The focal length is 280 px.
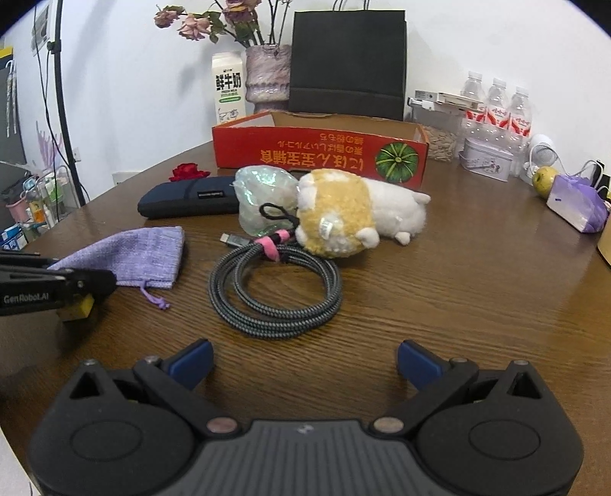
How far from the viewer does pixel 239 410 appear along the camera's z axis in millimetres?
131

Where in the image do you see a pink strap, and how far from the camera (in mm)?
(269,244), 213 mm

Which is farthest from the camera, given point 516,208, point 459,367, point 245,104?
point 245,104

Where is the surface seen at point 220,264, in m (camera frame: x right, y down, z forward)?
(-0.061, -0.008, 0.194)

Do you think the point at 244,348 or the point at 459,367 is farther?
the point at 244,348

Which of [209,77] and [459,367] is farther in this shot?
[209,77]

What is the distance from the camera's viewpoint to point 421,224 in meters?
0.24

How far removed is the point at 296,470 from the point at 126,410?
4.3 centimetres

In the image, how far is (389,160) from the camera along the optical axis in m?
0.34

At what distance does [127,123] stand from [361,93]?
94.9 centimetres

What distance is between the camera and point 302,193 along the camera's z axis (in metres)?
0.19

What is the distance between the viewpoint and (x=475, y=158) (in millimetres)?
463

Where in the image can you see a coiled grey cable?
[275,292]

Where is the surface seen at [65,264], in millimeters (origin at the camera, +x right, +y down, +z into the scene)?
(-187, -8, 161)

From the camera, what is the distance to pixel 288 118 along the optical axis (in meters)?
0.56

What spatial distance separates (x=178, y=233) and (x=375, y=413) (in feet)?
0.69

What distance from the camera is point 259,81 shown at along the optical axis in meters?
0.53

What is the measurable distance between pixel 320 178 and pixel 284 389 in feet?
0.54

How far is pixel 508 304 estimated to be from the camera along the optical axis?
0.19 meters
